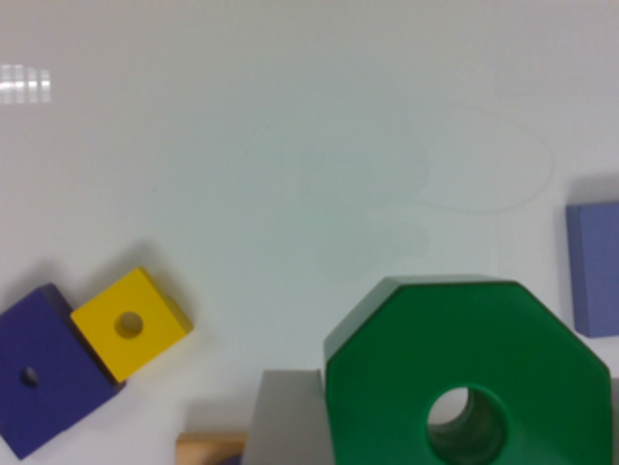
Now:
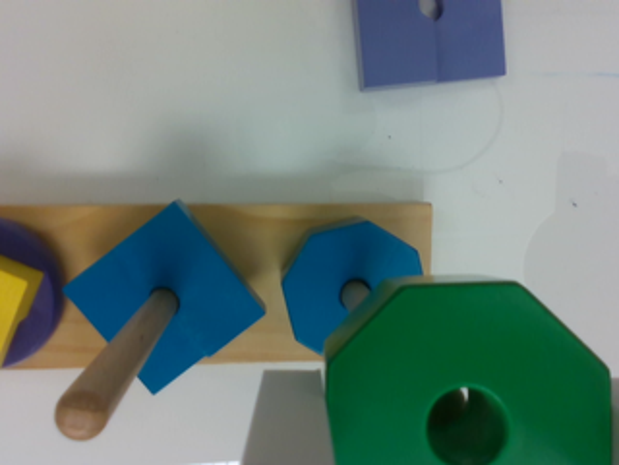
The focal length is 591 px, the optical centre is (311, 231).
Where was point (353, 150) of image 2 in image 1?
hidden
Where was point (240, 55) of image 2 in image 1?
hidden
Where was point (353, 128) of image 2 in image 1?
hidden
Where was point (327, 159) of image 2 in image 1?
hidden
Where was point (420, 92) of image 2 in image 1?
out of view
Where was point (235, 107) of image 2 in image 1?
hidden
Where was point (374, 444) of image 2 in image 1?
moved
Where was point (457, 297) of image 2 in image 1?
on the gripper
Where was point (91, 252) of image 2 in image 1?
out of view
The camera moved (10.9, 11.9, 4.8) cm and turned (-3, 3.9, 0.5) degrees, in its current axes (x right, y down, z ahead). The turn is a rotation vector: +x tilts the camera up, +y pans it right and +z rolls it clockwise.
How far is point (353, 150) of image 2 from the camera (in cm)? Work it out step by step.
Match in image 1: hidden, so can't triangulate
Estimated depth ≈ 33.4 cm
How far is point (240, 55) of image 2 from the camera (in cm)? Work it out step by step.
Match in image 1: hidden, so can't triangulate
Estimated depth ≈ 32.5 cm
